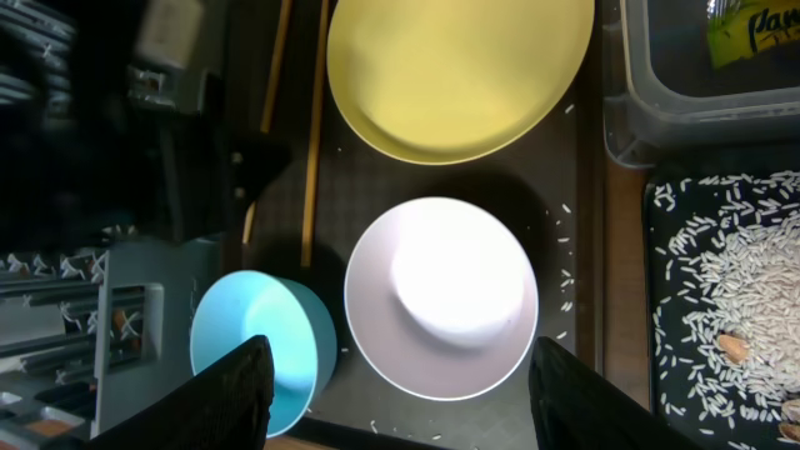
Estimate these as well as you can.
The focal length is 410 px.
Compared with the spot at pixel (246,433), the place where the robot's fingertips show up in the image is higher.
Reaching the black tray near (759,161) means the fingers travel 195 mm right, 11 mm up and 141 mm forward.
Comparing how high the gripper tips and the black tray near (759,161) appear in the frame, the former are lower.
